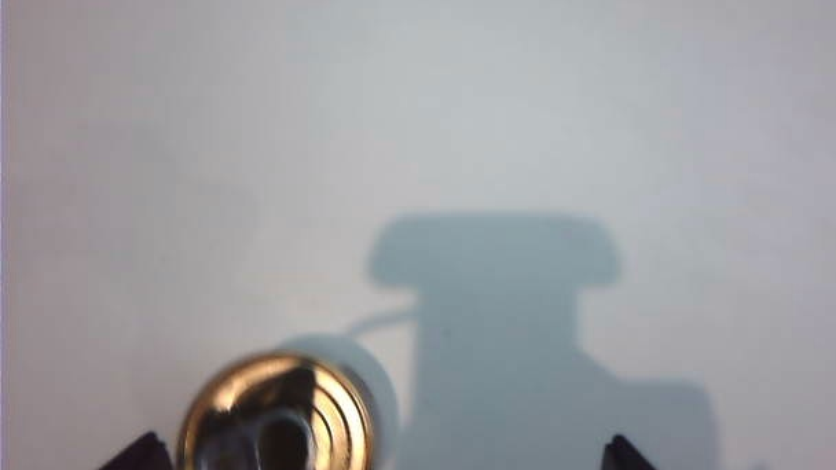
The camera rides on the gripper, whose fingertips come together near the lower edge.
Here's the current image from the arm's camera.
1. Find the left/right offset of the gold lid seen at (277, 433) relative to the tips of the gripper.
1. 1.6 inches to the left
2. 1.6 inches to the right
1
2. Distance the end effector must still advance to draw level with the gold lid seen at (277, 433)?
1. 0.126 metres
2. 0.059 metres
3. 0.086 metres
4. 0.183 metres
2
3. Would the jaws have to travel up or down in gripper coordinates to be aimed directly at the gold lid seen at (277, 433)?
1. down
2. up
1
